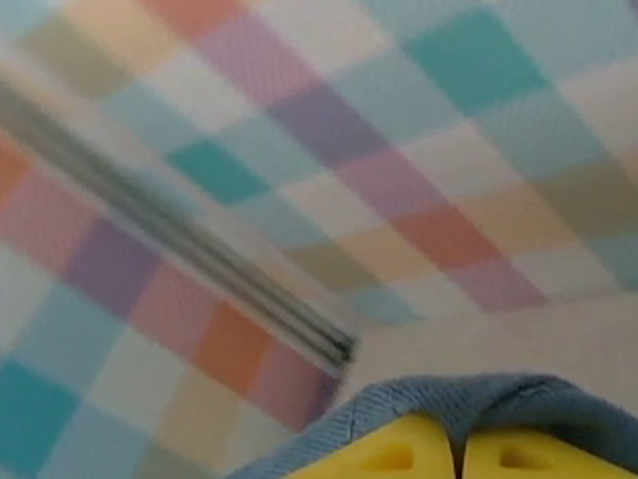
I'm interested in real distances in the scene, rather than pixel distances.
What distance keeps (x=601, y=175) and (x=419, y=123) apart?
0.16 meters

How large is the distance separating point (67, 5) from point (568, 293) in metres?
0.54

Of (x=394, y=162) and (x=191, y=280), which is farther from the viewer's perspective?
(x=191, y=280)

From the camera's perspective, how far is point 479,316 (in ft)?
2.93

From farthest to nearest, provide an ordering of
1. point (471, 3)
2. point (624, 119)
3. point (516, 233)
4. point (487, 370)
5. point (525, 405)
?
point (487, 370), point (516, 233), point (624, 119), point (471, 3), point (525, 405)

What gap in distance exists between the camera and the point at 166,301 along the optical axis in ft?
3.14

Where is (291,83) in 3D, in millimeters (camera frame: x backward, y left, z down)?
(-698, 23, -133)

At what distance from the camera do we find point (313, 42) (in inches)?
25.28

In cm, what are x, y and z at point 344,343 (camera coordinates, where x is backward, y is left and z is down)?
(-107.0, -3.6, 13.1)

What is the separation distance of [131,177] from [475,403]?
34.06 inches

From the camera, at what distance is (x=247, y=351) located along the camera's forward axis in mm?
1015

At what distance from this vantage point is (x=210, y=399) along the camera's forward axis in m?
0.97

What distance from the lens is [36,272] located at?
868mm

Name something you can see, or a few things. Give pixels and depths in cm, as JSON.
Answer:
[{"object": "cloth", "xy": [504, 397], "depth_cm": 8.6}]

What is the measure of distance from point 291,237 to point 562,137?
0.37 metres

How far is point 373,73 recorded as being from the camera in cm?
64.6

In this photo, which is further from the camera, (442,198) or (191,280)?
(191,280)

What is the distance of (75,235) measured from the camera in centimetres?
90.2
